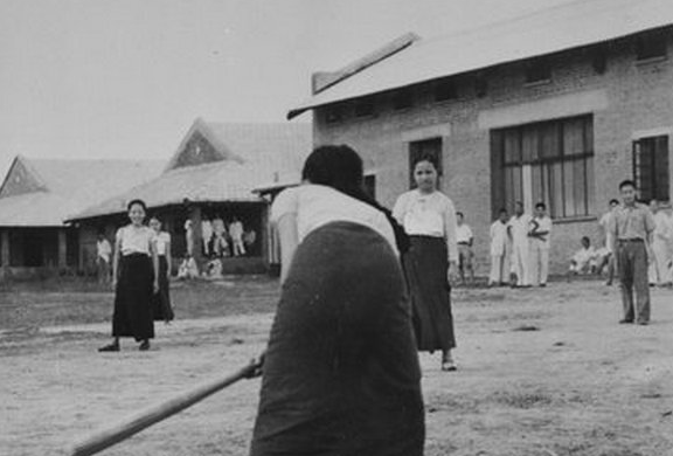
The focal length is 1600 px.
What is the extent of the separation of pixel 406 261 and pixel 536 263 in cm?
1941

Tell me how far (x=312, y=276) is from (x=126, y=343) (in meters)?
12.6

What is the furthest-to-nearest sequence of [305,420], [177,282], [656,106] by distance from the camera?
[177,282]
[656,106]
[305,420]

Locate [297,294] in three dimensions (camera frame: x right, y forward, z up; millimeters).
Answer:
(-141, 5785, -239)

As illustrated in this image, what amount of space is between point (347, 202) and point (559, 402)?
14.6 feet

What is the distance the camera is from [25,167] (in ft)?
233

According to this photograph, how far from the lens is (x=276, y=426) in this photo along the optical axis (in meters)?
5.67

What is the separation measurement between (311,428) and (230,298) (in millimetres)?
25223

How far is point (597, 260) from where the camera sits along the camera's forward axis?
34968 millimetres

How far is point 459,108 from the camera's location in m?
39.8

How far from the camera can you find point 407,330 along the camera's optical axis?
19.5ft

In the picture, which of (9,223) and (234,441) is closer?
(234,441)

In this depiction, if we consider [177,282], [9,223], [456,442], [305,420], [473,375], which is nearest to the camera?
[305,420]

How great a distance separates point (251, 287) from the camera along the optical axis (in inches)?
1485

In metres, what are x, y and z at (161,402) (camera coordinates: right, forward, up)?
(-0.69, 6.33, -0.69)

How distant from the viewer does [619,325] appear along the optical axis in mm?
17302

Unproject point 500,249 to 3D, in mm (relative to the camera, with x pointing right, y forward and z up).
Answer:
(3376, 32871, -444)

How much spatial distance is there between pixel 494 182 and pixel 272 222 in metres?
32.8

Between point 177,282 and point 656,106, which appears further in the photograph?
point 177,282

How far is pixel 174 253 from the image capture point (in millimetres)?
52099

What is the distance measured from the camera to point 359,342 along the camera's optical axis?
5748 millimetres

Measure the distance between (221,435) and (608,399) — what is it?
2.68 metres

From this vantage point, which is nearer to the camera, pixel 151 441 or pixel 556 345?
pixel 151 441
